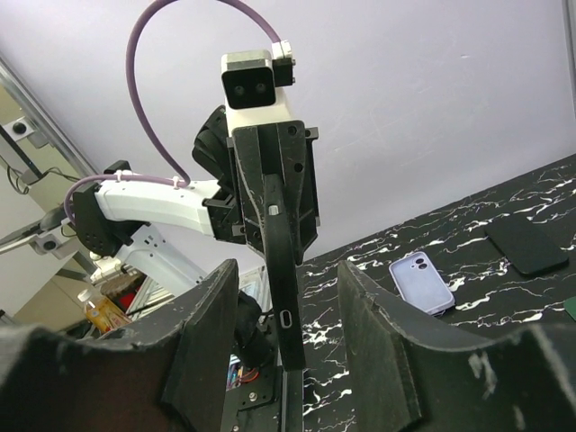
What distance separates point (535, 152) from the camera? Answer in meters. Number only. 0.767
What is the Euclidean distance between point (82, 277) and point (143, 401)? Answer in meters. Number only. 2.922
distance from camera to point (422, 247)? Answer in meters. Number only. 0.718
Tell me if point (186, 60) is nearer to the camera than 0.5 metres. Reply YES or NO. NO.
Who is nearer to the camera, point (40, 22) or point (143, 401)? point (143, 401)
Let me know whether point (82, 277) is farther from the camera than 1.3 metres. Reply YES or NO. YES.
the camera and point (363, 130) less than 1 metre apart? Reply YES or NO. YES.
